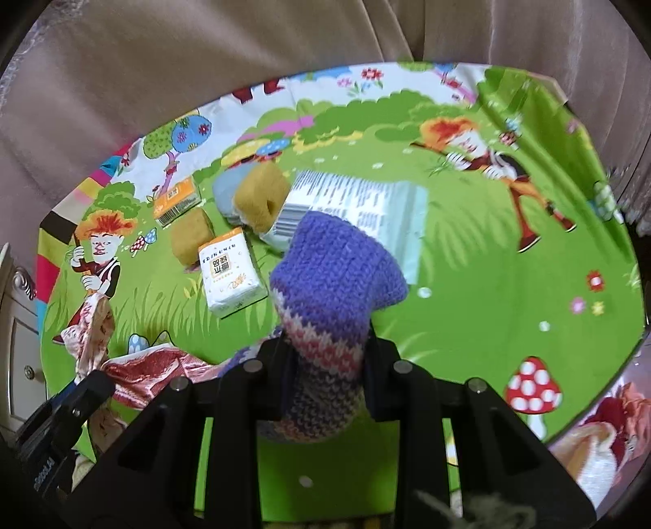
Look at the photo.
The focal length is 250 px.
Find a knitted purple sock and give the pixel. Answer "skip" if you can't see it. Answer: (333, 285)
